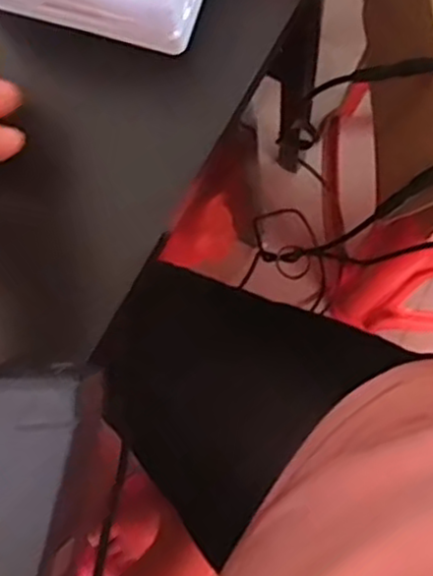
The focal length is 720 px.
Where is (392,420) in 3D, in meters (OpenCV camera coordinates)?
(0.107, 0.079, 0.441)

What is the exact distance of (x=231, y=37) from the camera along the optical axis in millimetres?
321

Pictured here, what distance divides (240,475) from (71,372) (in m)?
0.370

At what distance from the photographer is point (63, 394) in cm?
20.0

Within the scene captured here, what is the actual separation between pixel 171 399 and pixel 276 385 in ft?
0.266

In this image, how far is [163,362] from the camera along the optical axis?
56.6cm

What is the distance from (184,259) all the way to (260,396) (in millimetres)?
371

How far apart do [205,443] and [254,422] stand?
41 millimetres

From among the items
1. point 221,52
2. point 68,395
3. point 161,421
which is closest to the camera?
point 68,395

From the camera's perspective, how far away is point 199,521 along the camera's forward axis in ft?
1.803

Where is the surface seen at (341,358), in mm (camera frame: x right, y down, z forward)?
(98, 54, 563)

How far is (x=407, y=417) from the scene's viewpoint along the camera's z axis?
43.8 cm

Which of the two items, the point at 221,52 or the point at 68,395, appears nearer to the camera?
the point at 68,395

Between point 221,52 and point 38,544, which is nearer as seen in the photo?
point 38,544

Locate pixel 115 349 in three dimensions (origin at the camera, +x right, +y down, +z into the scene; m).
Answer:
(-0.076, 0.045, 0.559)

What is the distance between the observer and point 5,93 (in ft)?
0.898

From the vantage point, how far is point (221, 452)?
56.1 cm

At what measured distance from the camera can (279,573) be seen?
33.4cm

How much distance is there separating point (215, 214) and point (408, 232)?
261mm

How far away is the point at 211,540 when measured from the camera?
548 mm

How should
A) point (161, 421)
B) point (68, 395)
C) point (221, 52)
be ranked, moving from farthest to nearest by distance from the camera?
point (161, 421) → point (221, 52) → point (68, 395)

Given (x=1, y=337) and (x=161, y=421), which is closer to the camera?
(x=1, y=337)

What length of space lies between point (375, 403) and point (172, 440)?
0.170 metres
